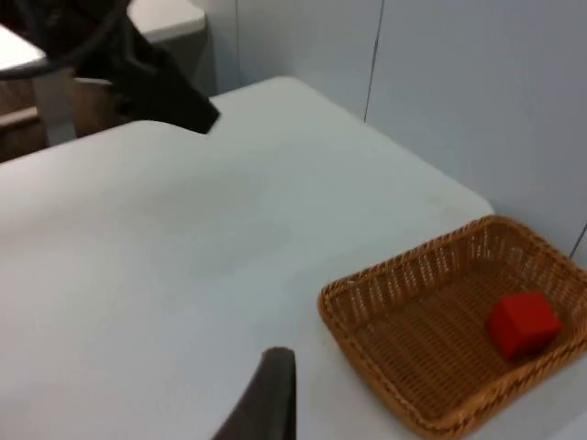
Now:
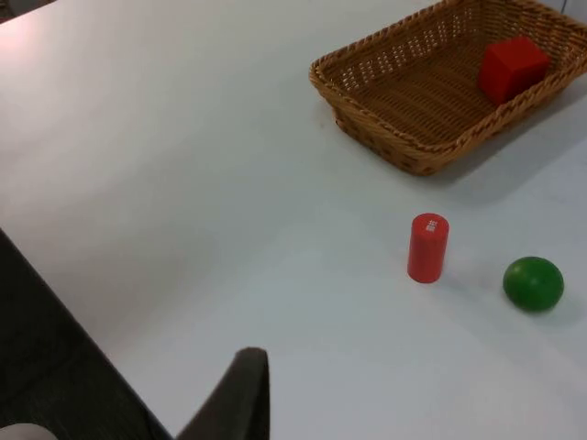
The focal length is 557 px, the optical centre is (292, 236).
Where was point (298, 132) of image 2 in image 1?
[298, 347]
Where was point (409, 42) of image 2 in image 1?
[421, 268]
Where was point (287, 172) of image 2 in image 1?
hidden
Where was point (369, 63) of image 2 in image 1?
[379, 288]
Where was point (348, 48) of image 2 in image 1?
[360, 273]
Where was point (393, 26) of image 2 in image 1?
[407, 253]
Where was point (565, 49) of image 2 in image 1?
[577, 302]
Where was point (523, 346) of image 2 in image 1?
out of view
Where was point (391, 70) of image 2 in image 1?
[400, 293]
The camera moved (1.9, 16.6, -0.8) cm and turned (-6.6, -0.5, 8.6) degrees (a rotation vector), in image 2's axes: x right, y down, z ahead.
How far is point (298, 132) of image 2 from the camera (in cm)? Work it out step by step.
In image 1: (298, 347)
Lens distortion: small
With the camera's turn undone = (298, 347) rotated by (6.6, 0.5, -8.6) degrees = (314, 279)
Parallax in y = 279 - 132 = 147 px
Pixels from centre = 279 - 236 = 43 px
Depth = (focal length * move down - pixels from centre * move ahead) / parallax = (557 * 16.6 - 43 * (-0.8)) / 147 = (9246.2 - (-34.4)) / 147 = 9280.6 / 147 = 63.1 cm
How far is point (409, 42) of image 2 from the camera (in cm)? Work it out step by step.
In image 1: (421, 268)
Lens distortion: small
With the camera's turn undone = (421, 268) rotated by (6.6, 0.5, -8.6) degrees = (425, 184)
Parallax in y = 184 - 42 = 142 px
Pixels from centre = 184 - 236 = -52 px
Depth = (focal length * move down - pixels from centre * move ahead) / parallax = (557 * 16.6 - (-52) * (-0.8)) / 142 = (9246.2 - 41.6) / 142 = 9204.6 / 142 = 64.8 cm
